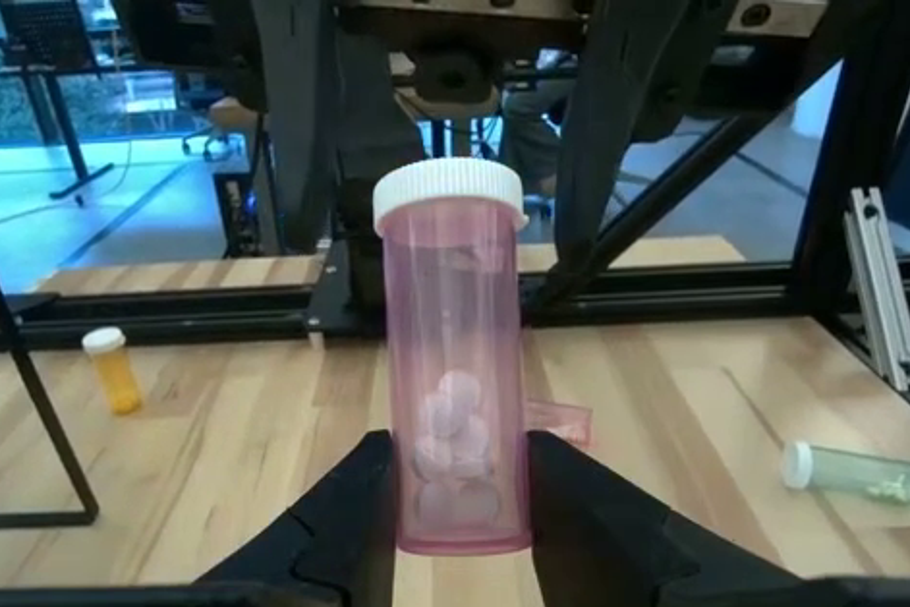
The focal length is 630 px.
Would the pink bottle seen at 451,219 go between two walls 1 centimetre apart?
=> no
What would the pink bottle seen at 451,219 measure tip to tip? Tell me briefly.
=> The actual length of the pink bottle seen at 451,219 is close to 6.1 centimetres.
